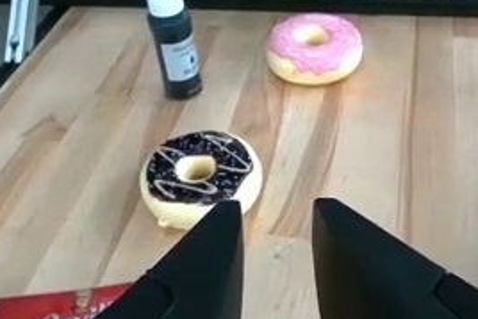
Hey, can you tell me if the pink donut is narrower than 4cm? No
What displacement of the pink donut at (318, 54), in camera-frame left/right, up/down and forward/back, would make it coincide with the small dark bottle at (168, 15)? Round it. 12cm to the left, 3cm up, 4cm back
